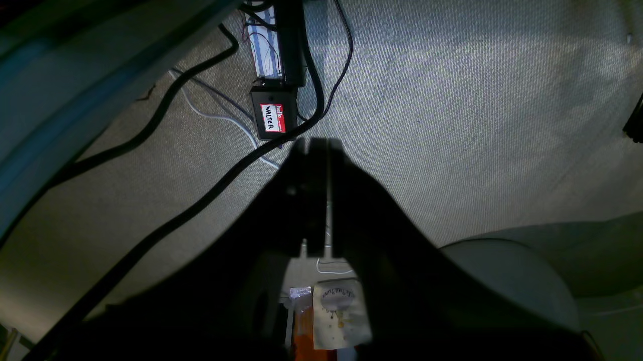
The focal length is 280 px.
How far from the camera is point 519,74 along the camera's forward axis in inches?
12.13
